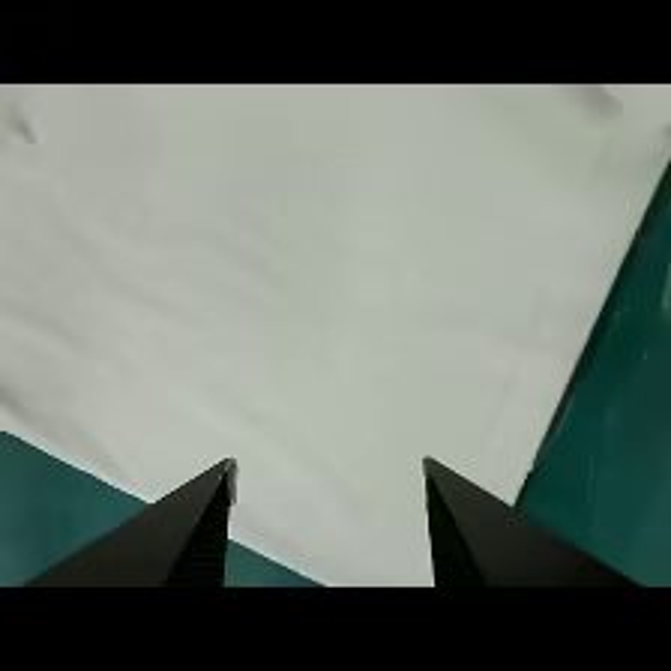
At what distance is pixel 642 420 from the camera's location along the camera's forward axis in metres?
0.282

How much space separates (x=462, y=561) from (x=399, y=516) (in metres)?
0.208

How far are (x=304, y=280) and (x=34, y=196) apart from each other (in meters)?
0.146

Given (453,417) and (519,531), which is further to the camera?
(453,417)

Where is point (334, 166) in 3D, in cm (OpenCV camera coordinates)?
(1.8, -8.7, 29.0)

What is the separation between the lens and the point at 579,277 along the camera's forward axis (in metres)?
0.271

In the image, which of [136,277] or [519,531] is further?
[136,277]

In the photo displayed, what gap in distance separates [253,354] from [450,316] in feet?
0.319

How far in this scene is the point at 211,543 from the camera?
0.146m

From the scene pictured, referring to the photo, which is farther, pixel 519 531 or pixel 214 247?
pixel 214 247

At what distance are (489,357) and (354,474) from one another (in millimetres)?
89

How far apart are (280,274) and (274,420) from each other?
75mm

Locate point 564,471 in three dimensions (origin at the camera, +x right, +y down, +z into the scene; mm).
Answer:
(120, 43, 301)

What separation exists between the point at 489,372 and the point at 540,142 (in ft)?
0.312

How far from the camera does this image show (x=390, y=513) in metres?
0.337

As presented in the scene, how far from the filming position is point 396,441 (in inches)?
12.73

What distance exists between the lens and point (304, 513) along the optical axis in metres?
0.355

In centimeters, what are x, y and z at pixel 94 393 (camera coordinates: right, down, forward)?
(-10.8, 1.2, 37.5)

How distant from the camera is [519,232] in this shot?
0.274 meters

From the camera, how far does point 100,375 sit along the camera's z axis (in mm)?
370

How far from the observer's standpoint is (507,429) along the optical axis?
30.3 centimetres
